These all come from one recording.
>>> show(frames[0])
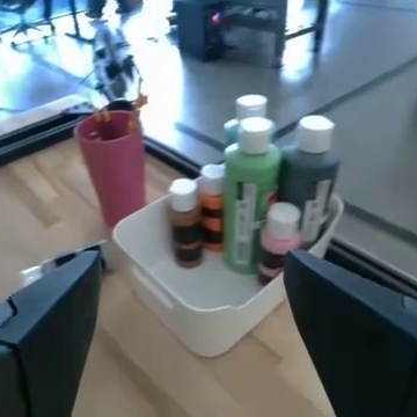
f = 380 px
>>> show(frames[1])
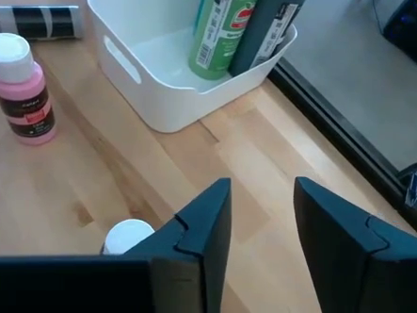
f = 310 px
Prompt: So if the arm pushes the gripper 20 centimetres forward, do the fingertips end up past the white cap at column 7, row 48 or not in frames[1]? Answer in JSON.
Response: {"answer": true}

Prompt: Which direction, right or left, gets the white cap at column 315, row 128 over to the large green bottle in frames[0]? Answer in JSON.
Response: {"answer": "left"}

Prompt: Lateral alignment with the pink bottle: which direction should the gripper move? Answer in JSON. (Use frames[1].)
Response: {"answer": "left"}

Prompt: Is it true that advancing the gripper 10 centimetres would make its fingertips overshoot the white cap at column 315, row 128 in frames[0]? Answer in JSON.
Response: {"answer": false}

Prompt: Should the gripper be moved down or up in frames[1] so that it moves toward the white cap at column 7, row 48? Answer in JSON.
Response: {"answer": "up"}

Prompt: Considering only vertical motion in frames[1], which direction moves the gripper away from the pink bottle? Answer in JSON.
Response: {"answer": "down"}

